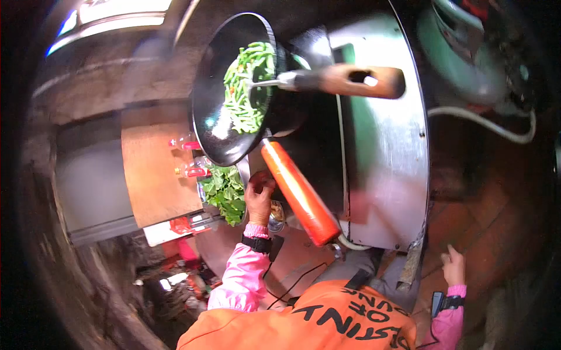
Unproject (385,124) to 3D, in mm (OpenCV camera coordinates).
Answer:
(209, -120, 359)

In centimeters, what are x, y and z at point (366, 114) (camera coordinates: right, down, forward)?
(17.4, -14.9, 38.8)

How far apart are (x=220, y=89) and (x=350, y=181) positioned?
445 mm

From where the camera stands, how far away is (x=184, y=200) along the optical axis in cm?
87.8

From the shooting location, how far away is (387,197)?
38.7cm

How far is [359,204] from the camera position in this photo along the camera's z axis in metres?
0.448

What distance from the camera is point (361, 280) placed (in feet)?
1.500

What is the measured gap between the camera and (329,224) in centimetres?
17.7

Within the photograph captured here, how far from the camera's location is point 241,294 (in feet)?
0.928

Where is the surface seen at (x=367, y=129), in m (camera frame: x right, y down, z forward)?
(0.177, -0.113, 0.394)

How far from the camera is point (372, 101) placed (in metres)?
0.372

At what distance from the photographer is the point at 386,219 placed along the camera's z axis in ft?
1.309

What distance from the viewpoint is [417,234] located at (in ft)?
1.141

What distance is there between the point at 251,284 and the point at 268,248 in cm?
10.1
